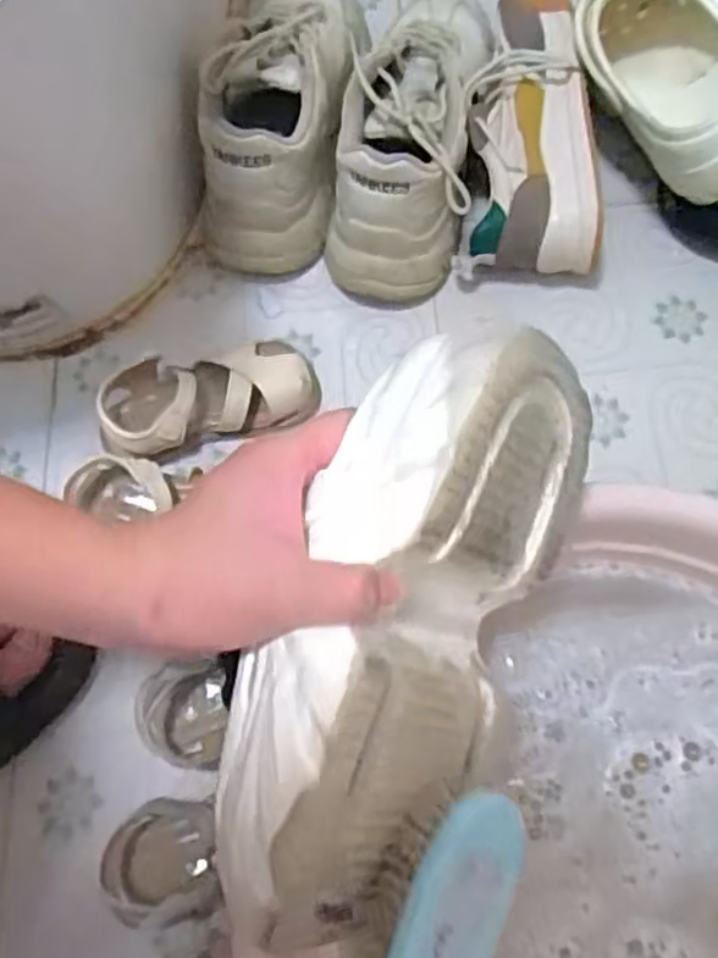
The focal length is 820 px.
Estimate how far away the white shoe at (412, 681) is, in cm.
35.9
